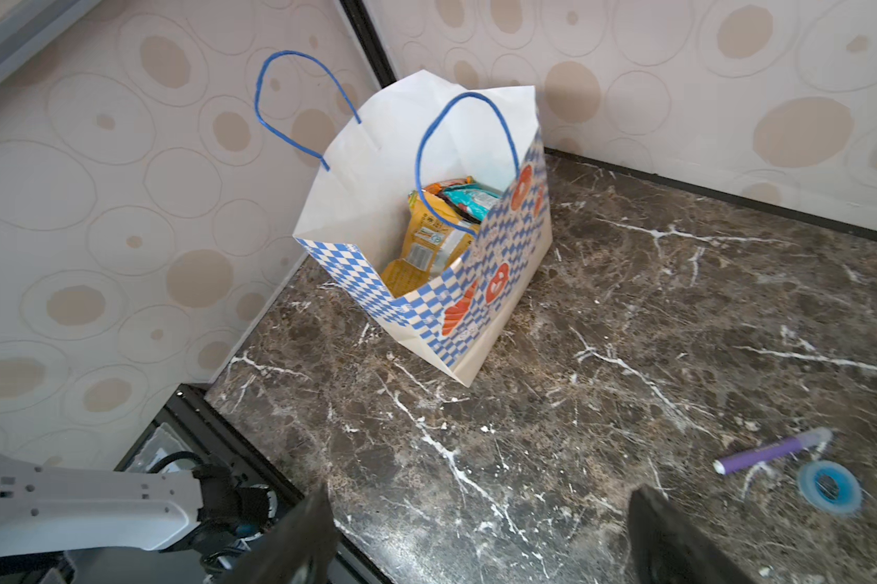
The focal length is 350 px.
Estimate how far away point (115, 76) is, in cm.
46.2
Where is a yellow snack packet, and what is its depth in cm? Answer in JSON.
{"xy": [437, 243], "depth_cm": 47.7}
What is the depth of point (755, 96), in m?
0.475
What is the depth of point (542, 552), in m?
0.436
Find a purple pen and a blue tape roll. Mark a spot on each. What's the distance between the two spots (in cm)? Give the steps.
Purple pen: at (815, 436), depth: about 41.5 cm
Blue tape roll: at (839, 499), depth: about 38.3 cm
Difference in the image plane: about 5.4 cm
Depth difference = 41.5 - 38.3 = 3.2 cm
Total distance = sqrt(difference in the image plane^2 + depth difference^2) = sqrt(5.4^2 + 3.2^2) = 6.3 cm
